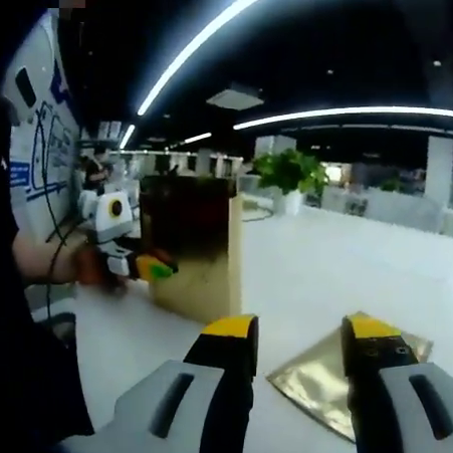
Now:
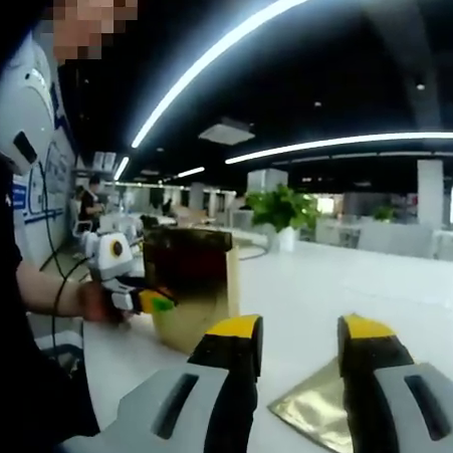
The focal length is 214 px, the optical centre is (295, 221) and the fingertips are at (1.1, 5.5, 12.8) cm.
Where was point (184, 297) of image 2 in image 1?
[183, 257]
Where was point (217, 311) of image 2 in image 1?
[217, 266]
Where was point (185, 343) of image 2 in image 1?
[182, 302]
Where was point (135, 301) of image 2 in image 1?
[131, 267]
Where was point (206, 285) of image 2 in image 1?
[206, 246]
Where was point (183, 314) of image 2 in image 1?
[181, 274]
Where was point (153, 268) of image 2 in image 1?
[149, 220]
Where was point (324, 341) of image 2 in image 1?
[328, 309]
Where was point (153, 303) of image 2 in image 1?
[150, 270]
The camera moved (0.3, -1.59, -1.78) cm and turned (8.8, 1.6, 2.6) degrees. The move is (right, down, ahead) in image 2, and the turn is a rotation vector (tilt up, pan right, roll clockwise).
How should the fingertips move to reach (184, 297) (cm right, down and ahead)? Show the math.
Same point in image 1: (183, 257)
Lens distortion: too large to triangulate
Depth ~ 21.5 cm
Right of the camera ~ -13.1 cm
Down from the camera ~ 8.9 cm
From the fingertips = (right, down, depth) - fingertips = (-13.1, 8.9, 21.5) - (1.1, 5.5, 12.8) = (-14.2, 3.4, 8.7) cm
Between the fingers? no
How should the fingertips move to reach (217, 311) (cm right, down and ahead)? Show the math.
Same point in image 1: (217, 266)
Lens distortion: too large to triangulate
Depth ~ 21.4 cm
Right of the camera ~ -8.8 cm
Down from the camera ~ 10.2 cm
From the fingertips = (right, down, depth) - fingertips = (-8.8, 10.2, 21.4) - (1.1, 5.5, 12.8) = (-9.9, 4.7, 8.6) cm
Between the fingers? no
